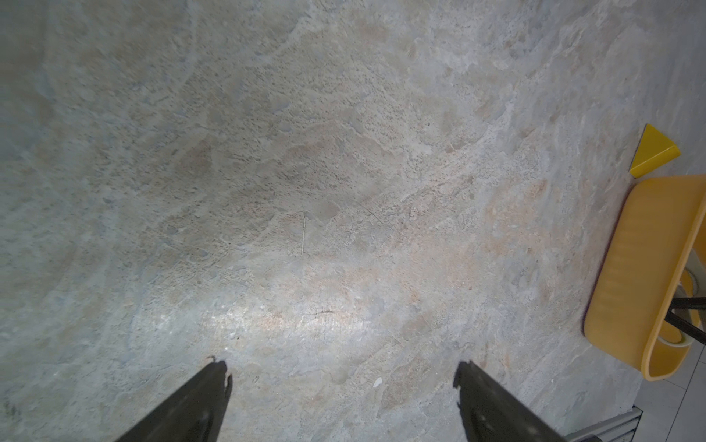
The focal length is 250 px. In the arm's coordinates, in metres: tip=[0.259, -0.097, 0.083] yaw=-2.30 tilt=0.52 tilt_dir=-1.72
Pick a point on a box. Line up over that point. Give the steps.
Box: pixel (626, 276)
Where the gripper would land: (295, 293)
Error right in the picture ≈ 0.408 m
Error up in the picture ≈ -0.045 m, after correcting for the viewing angle (in raw pixels, the point is above the landing spot)
Picture right, in the arm's axes = (cos(yaw), sin(yaw)) = (cos(-2.30), sin(-2.30)) = (-0.666, -0.746)
Picture up, in the arm's axes = (-sin(yaw), cos(yaw)) = (0.746, -0.666)
Move = error right * picture right + error up * picture up = 0.408 * (-0.666, -0.746) + (-0.045) * (0.746, -0.666) = (-0.305, -0.274) m
Target = tip + move = (0.259, -0.097) + (-0.305, -0.274) = (-0.046, -0.371) m
Length of the move = sqrt((-0.305)^2 + (-0.274)^2) = 0.410 m
Already lined up (within 0.02 m)? 0.410 >= 0.02, so no
